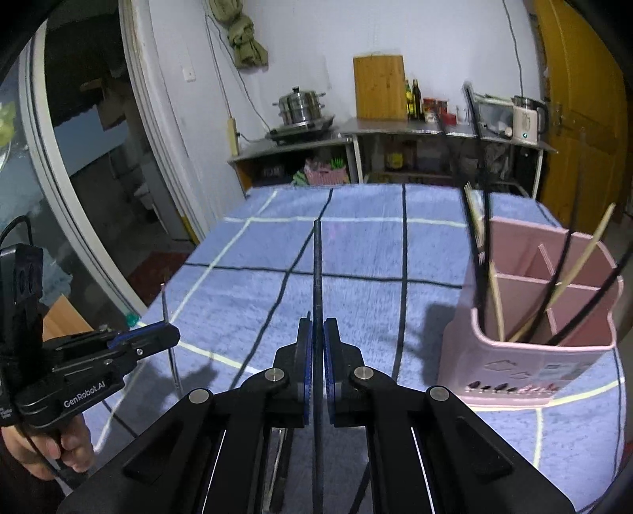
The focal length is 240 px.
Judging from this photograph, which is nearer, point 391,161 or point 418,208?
point 418,208

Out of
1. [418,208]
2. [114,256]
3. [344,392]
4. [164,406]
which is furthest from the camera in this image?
[114,256]

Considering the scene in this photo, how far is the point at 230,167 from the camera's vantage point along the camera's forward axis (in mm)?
1313

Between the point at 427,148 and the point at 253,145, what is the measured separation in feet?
3.473

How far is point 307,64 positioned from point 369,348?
65.72 inches

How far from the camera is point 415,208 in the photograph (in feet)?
1.402

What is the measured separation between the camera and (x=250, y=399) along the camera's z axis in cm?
6.8

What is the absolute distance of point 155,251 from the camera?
201.1 cm

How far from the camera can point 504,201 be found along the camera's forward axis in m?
0.389

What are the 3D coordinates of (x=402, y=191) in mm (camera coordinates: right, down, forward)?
(187, -159, 477)

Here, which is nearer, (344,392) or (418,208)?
(344,392)

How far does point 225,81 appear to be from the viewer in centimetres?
109.8

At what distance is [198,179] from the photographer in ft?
3.727

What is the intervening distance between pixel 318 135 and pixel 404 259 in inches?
41.42

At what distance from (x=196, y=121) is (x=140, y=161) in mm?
872

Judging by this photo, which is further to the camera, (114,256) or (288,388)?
(114,256)

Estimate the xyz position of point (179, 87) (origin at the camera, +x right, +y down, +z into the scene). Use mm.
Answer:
(-682, -909, 843)

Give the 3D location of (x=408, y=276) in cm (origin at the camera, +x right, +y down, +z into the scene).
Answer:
(12.3, 1.3, 30.3)

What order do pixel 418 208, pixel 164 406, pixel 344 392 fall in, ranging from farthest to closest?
pixel 418 208, pixel 164 406, pixel 344 392

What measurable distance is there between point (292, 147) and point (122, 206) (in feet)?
9.810

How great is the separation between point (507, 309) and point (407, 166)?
1427mm

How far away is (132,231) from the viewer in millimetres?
2638

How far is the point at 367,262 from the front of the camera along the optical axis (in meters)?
0.342
